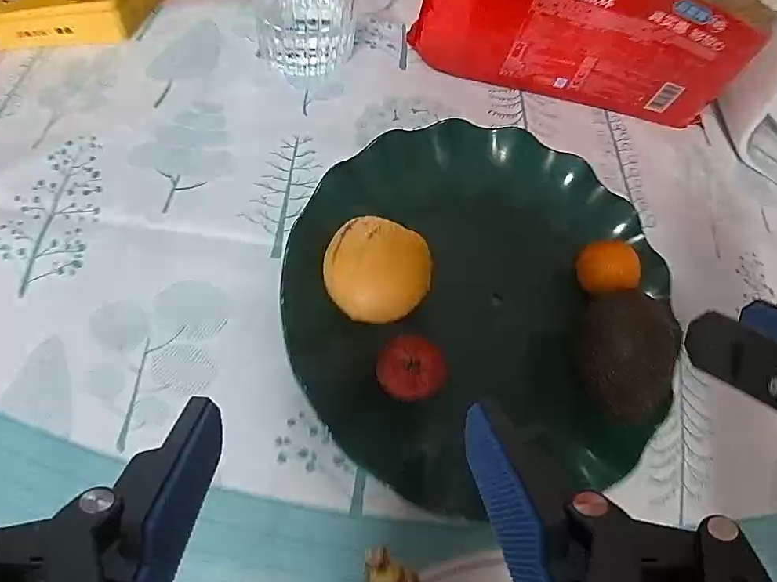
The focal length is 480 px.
### To look directly at the avocado, should a person facing the camera head-on turn right or left?
left

### If the yellow fruit at (377, 265) and the avocado traded places, would the avocado then be on the right or left of the yellow fruit at (377, 265) in the photo?
left

